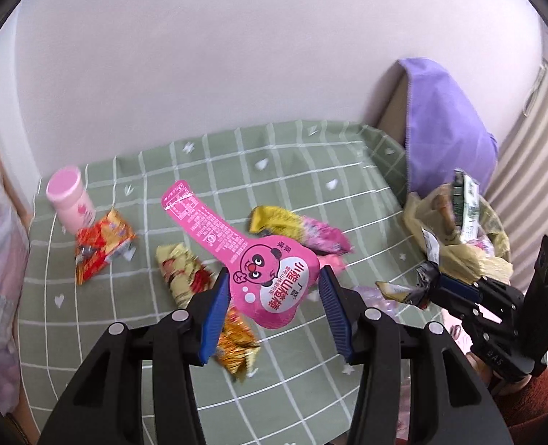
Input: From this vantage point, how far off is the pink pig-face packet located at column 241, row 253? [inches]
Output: Depth: 4.6 inches.
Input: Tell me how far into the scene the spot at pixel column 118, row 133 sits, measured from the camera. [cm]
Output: The spot at pixel column 118, row 133 sits about 23.0 centimeters away.
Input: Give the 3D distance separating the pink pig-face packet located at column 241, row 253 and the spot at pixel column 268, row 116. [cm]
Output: Just about 26.6 centimeters.
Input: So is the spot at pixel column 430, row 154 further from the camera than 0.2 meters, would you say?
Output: Yes.
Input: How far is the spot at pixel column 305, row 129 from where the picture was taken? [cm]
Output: It's about 33.0 centimeters away.
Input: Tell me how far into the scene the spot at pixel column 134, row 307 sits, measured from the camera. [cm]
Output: Close to 17.9 centimeters.
